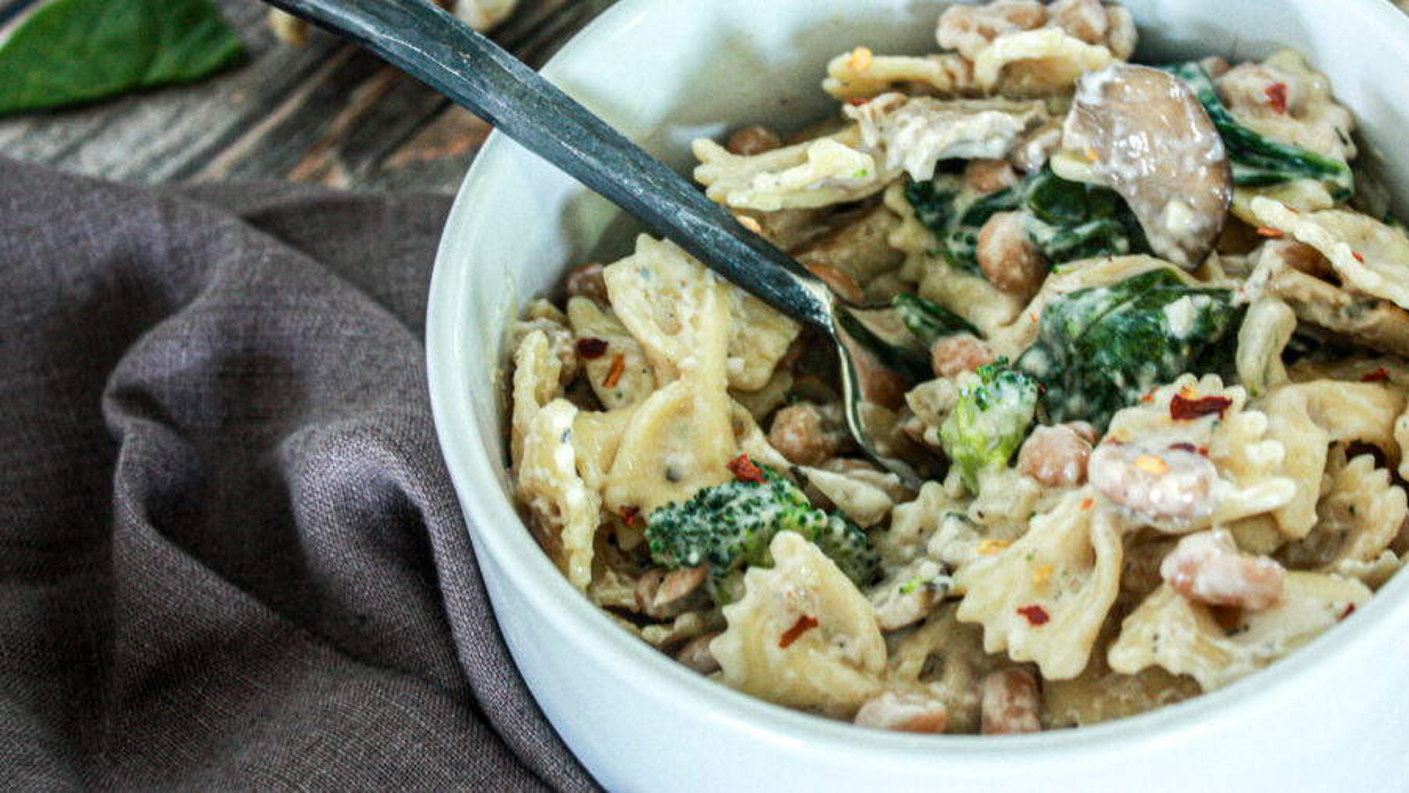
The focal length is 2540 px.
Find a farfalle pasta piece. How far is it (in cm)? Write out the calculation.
Position in the image: (1239, 642)
Endpoints: (1107, 657), (1365, 599)
Size in the image = √((1365 - 1107)² + (657 - 599)²) = 264 px
Actual size ≈ 3.2 cm
Distance from the camera = focal length × actual size / size in the image = 2540 × 3.2 / 264 = 30.8 cm
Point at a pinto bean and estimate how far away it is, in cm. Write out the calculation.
Position in the image: (1222, 573)
Endpoints: (1162, 557), (1283, 590)
Size in the image = √((1283 - 1162)² + (590 - 557)²) = 125 px
Actual size ≈ 1.5 cm
Distance from the camera = focal length × actual size / size in the image = 2540 × 1.5 / 125 = 30.5 cm
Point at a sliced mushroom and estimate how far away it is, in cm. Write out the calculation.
Position in the image: (1151, 157)
Endpoints: (1089, 74), (1215, 244)
Size in the image = √((1215 - 1089)² + (244 - 74)²) = 212 px
Actual size ≈ 3.0 cm
Distance from the camera = focal length × actual size / size in the image = 2540 × 3.0 / 212 = 35.9 cm
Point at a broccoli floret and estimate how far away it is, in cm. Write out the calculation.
Position in the image: (751, 529)
Endpoints: (646, 526), (865, 534)
Size in the image = √((865 - 646)² + (534 - 526)²) = 219 px
Actual size ≈ 2.9 cm
Distance from the camera = focal length × actual size / size in the image = 2540 × 2.9 / 219 = 33.6 cm
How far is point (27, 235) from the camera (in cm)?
40.7
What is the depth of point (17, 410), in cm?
39.9
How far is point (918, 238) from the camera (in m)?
0.38
